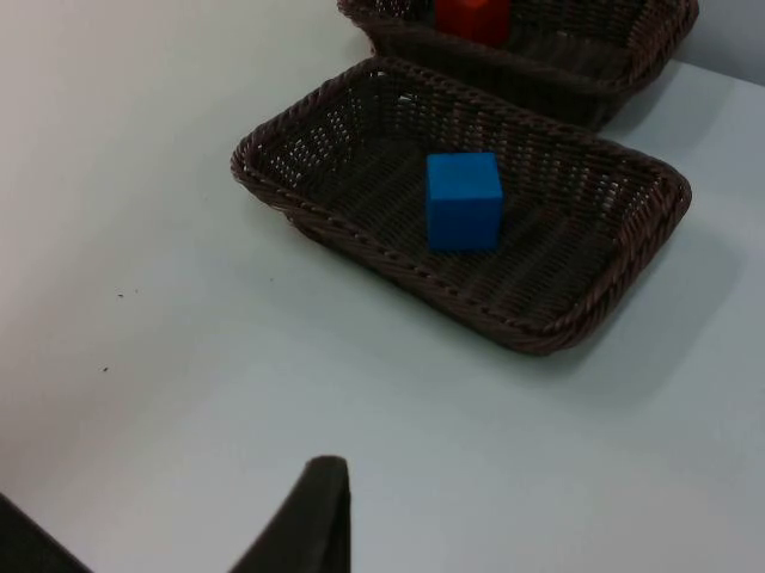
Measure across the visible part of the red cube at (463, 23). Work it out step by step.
Actual size ≈ 6.8 cm
Opposite edges: (436, 23), (509, 23)
Apparent size = 509 - 436 = 73 px
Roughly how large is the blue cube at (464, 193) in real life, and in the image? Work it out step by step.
Actual size ≈ 6.9 cm
Opposite edges: (464, 153), (464, 250)
Apparent size = 250 - 153 = 97 px
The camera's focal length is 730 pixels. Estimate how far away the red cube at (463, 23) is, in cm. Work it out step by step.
Distance = focal length · actual size / apparent size = 730 · 6.8 / 73 = 68.0 cm
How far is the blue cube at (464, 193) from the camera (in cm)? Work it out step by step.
Distance = focal length · actual size / apparent size = 730 · 6.9 / 97 = 51.9 cm
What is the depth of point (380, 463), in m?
0.431
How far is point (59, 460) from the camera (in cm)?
43.9
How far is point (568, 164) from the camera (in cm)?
54.1
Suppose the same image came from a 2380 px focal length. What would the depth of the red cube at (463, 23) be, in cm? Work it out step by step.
Distance = focal length · actual size / apparent size = 2380 · 6.8 / 73 = 221.7 cm
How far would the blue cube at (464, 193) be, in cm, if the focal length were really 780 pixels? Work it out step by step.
Distance = focal length · actual size / apparent size = 780 · 6.9 / 97 = 55.5 cm
